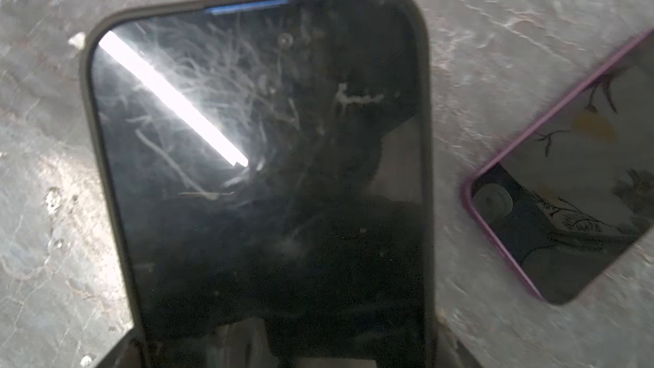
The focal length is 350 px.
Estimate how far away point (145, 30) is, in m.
0.074
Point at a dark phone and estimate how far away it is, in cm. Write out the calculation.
Position in the image: (260, 112)
Edge pixels: (114, 234), (430, 225)
Apparent size = √((430 - 114)² + (234 - 225)²) = 316 px
Real size ≈ 7.3 cm
Depth = focal length · real size / apparent size = 350 · 7.3 / 316 = 8.1 cm
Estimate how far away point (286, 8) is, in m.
0.074
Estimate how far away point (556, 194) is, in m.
0.178
